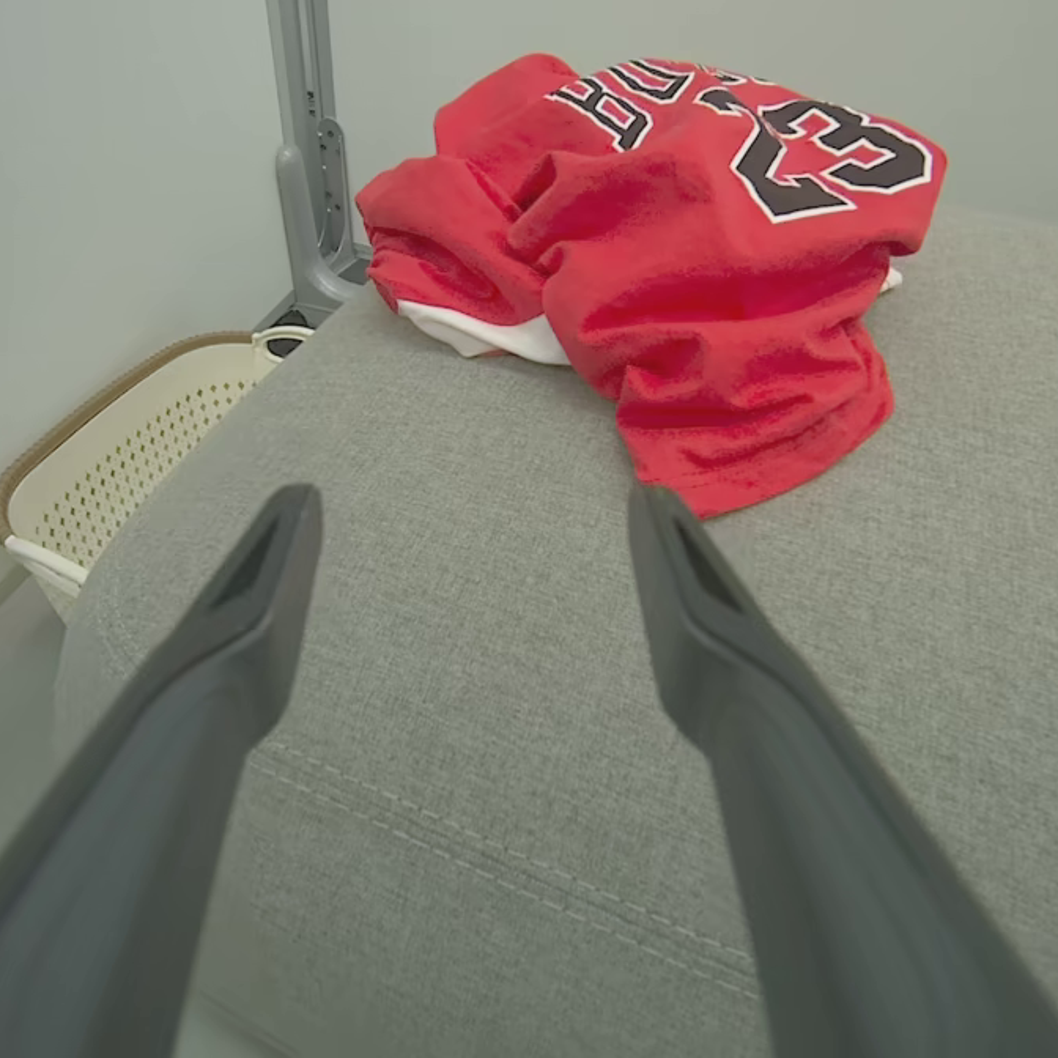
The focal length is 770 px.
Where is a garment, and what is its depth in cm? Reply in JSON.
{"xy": [690, 265], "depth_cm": 27.3}
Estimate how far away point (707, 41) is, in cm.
73.0
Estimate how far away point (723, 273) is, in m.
0.273
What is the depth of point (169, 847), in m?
0.065
